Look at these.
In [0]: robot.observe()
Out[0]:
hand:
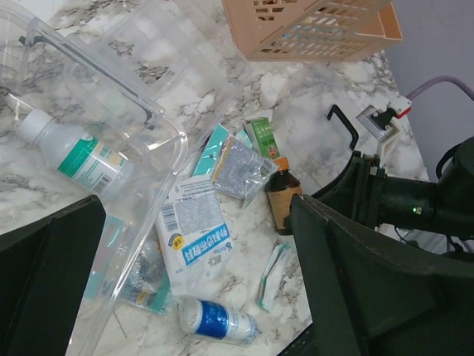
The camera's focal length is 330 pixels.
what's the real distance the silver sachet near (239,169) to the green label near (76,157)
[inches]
Between the silver sachet near (239,169) and the green label near (76,157), the distance is 7.7 in.

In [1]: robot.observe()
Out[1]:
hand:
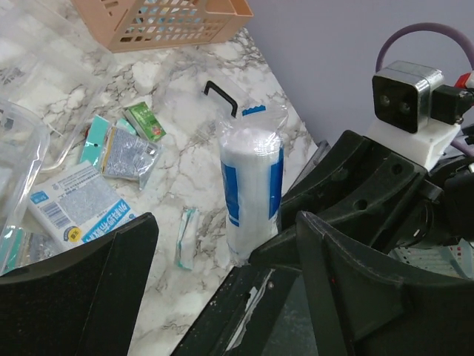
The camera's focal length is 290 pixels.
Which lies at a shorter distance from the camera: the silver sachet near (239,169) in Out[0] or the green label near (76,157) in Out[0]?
From the camera's viewpoint, the closer of the silver sachet near (239,169) in Out[0] and the green label near (76,157) in Out[0] is the green label.

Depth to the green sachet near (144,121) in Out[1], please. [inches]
Looking through the camera, the green sachet near (144,121) in Out[1] is about 16.2 in away.

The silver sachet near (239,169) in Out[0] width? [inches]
In reality, the silver sachet near (239,169) in Out[0] is 2.5 in wide.

